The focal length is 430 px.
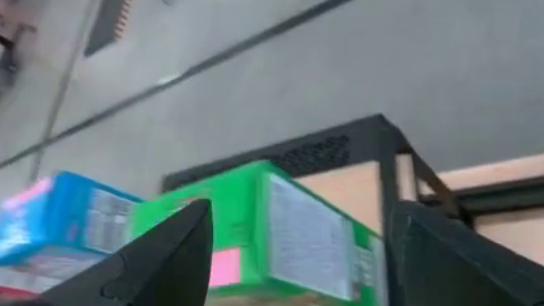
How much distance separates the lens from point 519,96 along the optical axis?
1240mm

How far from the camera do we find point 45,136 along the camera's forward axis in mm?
3148

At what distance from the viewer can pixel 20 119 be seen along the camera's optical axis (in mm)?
3656

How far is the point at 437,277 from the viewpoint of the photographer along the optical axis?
83 mm

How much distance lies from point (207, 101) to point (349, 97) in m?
0.820

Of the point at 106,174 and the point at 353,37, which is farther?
the point at 106,174

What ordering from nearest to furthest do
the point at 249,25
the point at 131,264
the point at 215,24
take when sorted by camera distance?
the point at 131,264
the point at 249,25
the point at 215,24

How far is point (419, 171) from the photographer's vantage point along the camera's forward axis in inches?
10.26

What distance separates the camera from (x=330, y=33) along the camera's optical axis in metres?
1.813

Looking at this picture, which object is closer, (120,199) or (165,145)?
(120,199)

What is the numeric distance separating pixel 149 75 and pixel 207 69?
0.539 meters

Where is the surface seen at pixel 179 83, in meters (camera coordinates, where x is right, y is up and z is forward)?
(-0.519, 0.392, 2.365)

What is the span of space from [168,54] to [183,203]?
2.567 metres

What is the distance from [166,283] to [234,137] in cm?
184.4

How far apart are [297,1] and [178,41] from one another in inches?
34.55

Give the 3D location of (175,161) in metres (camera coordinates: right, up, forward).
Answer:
(-0.476, -0.042, 2.089)

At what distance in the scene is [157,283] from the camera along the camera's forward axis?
0.066 m

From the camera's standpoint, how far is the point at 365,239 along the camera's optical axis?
202 millimetres

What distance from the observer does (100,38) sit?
332.7 centimetres

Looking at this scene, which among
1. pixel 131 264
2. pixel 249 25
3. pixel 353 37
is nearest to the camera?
pixel 131 264

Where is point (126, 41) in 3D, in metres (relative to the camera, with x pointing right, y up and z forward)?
(-1.054, 0.807, 3.023)

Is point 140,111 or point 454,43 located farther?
point 140,111

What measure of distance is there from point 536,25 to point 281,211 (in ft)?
4.786
